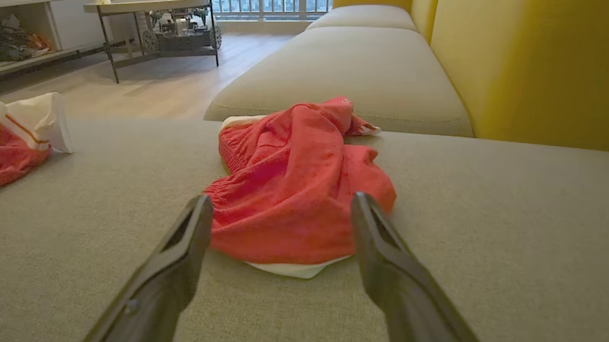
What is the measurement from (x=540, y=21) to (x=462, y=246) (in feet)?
1.475

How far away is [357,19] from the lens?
188.2 cm

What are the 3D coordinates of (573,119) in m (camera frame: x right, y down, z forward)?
(0.426, -0.083, 0.573)

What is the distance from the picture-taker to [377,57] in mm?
1016

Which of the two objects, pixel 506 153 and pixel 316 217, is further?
pixel 506 153

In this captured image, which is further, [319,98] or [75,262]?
[319,98]

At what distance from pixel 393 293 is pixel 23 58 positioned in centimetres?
286.1

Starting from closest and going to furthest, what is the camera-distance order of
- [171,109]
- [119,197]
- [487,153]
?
1. [119,197]
2. [487,153]
3. [171,109]

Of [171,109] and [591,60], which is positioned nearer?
[591,60]

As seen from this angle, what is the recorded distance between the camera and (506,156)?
16.85 inches

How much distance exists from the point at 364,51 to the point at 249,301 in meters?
0.995

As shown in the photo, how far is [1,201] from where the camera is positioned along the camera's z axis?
33.0 centimetres

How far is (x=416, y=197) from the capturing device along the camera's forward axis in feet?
1.095

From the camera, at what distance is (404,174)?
0.372m

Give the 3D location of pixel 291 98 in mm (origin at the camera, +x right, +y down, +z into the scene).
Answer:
(-27, -151, 723)

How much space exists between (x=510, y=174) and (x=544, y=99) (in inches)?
10.86

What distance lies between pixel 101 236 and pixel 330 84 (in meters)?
0.588

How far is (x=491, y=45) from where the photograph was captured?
69.2 cm

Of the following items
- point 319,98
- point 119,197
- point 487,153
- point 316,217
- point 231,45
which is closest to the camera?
point 316,217

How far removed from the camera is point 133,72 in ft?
7.830

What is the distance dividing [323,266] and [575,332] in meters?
0.160

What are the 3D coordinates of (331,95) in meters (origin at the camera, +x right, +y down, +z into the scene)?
(0.054, -0.153, 0.714)

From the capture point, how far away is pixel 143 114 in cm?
164.3
